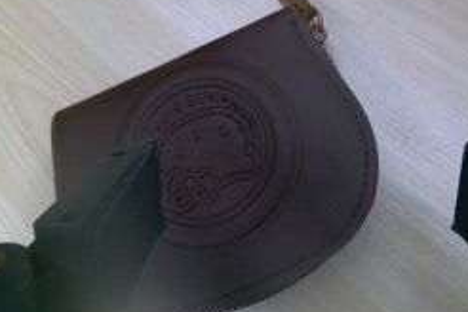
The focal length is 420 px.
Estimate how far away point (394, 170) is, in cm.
14.8
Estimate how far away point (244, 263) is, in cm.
12.6
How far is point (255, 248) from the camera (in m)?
0.126
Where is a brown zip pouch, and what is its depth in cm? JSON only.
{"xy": [248, 111], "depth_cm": 13.6}
